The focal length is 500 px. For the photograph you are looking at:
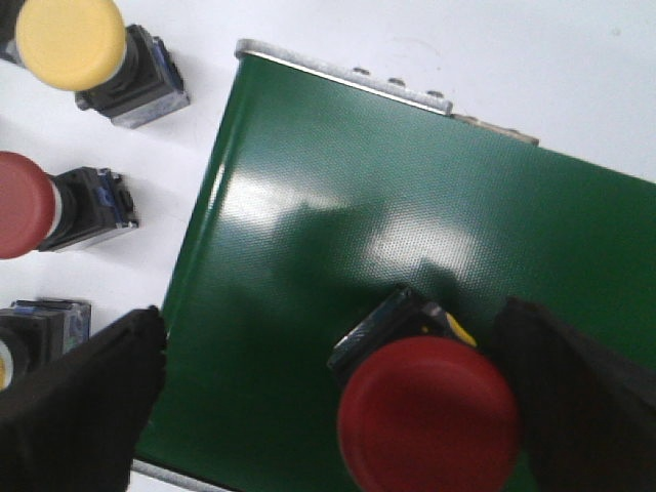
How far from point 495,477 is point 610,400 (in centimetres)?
4.4

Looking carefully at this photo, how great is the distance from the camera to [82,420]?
0.077m

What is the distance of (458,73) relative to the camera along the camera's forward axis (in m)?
0.248

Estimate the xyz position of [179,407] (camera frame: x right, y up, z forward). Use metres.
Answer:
(-0.053, -0.066, 0.181)

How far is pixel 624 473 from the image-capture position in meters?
0.070

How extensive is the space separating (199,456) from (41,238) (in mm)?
96

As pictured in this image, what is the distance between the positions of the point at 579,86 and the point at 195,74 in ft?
0.617

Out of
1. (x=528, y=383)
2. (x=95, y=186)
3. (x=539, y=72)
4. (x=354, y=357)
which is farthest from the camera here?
(x=539, y=72)

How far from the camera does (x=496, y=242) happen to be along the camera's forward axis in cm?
17.8

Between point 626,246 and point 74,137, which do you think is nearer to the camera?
point 626,246

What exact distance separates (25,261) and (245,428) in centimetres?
15.3

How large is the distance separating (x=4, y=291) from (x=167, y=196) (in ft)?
0.314

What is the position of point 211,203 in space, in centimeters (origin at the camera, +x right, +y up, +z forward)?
(-4.3, 0.7, 18.2)

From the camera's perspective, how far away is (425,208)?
0.179 m

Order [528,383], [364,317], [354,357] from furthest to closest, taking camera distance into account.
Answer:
[364,317] → [354,357] → [528,383]

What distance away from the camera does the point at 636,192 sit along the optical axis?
0.176 m

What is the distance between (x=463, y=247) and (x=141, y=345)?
0.117 metres

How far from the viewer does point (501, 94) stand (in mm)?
247

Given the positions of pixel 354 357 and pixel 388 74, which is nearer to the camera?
pixel 354 357

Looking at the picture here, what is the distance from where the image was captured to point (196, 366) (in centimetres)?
18.1

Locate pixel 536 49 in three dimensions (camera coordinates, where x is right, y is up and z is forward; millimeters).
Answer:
(101, 84, 247)

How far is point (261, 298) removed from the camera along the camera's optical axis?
18.0 centimetres

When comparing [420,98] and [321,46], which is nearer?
[420,98]
